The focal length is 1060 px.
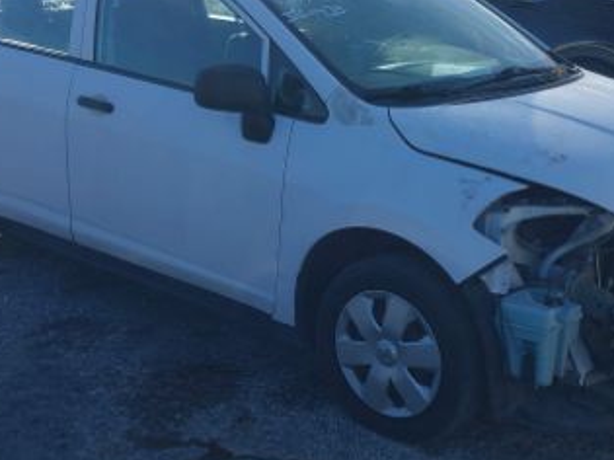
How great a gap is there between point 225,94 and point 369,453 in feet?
4.63

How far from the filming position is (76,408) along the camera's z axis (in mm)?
4208

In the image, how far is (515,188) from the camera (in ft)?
11.3

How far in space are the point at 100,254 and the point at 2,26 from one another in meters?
1.31

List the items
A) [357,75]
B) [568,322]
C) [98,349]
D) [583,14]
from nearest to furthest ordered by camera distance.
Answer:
[568,322] < [357,75] < [98,349] < [583,14]

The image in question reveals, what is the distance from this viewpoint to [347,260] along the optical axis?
3913mm

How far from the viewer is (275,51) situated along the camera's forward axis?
4.06 metres

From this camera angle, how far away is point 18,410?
13.8 ft

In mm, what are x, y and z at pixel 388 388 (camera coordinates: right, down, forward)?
(297, 572, 3862)

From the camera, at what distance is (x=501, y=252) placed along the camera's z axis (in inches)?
134

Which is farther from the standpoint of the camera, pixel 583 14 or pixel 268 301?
pixel 583 14

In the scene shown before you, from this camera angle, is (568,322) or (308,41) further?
(308,41)

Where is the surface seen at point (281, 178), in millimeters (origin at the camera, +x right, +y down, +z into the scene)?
(-94, -195, 3978)

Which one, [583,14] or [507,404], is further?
[583,14]

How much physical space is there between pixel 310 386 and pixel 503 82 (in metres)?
1.47

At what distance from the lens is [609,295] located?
349cm

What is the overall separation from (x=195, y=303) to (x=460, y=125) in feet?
4.78

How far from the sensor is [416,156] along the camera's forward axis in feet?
11.9

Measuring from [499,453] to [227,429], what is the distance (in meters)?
1.02

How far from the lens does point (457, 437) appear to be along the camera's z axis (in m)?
3.95

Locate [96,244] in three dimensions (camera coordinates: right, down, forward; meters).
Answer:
(-0.95, 0.06, 4.85)

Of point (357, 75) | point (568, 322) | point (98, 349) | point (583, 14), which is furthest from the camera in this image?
point (583, 14)

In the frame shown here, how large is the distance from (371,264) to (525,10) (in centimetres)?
479
